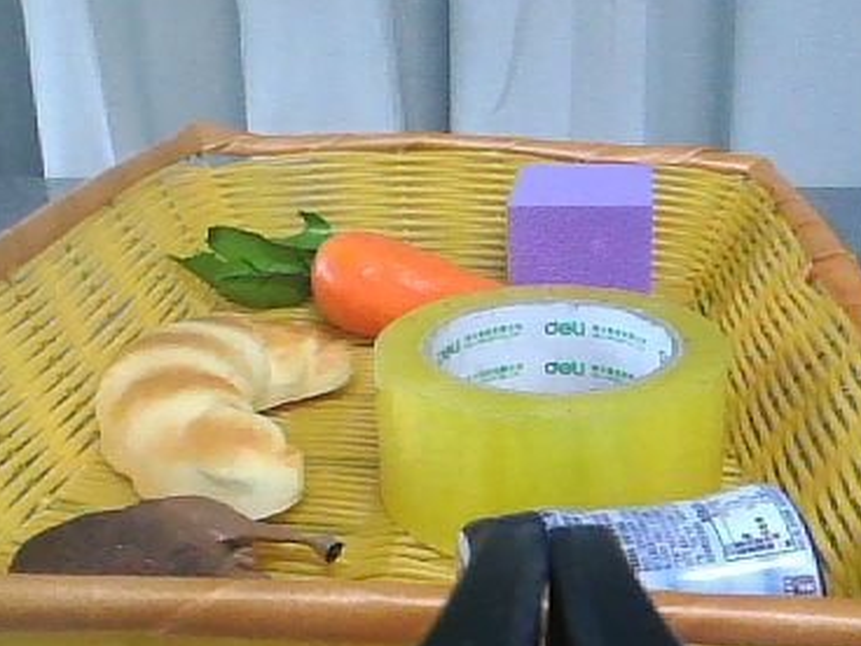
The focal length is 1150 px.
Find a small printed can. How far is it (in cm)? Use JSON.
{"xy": [705, 539], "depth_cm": 26.2}
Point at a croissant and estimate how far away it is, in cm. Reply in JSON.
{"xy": [214, 413], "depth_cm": 34.9}
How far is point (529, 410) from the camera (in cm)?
31.5
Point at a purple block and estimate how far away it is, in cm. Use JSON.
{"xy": [583, 223], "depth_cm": 46.6}
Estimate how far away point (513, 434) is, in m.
0.313
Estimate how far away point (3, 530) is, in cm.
32.9
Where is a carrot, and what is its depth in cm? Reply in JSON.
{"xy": [389, 279], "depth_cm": 46.6}
